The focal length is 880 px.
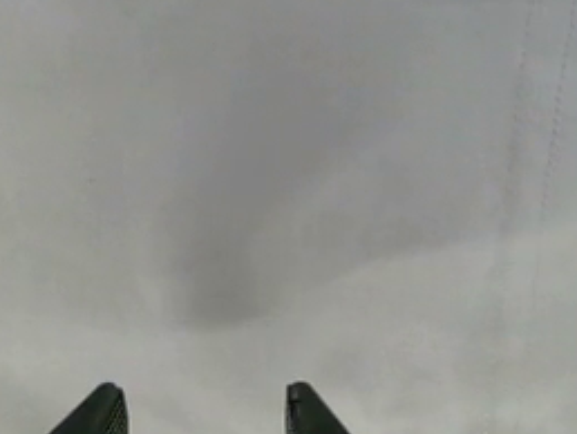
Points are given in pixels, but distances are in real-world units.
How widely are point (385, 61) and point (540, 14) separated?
24mm

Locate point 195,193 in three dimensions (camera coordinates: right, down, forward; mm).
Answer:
(-17, -4, 157)

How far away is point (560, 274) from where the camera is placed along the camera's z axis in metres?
0.169

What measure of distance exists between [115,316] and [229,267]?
0.026 meters

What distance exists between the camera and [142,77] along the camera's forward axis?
0.144 meters

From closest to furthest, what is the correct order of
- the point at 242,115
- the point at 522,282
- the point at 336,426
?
the point at 336,426 < the point at 242,115 < the point at 522,282

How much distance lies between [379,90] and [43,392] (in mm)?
97

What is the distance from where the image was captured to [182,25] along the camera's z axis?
140mm

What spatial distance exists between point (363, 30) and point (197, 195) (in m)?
0.041

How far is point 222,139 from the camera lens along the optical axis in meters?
0.151

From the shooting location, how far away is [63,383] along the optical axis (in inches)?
7.24

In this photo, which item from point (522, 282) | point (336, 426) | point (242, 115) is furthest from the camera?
point (522, 282)

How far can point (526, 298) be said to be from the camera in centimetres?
17.2

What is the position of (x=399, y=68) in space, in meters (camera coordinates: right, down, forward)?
(0.018, -0.024, 0.145)

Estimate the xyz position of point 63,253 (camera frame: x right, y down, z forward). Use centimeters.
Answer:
(-4.3, 0.7, 16.4)

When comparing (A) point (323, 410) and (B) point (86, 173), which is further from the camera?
(B) point (86, 173)

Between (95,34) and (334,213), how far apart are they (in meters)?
0.052

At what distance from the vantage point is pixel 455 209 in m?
0.160

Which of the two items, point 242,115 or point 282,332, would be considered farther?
point 282,332

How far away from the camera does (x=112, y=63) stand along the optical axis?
0.143 m

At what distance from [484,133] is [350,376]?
61 millimetres

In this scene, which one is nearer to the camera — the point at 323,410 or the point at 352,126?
the point at 323,410

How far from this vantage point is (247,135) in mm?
151
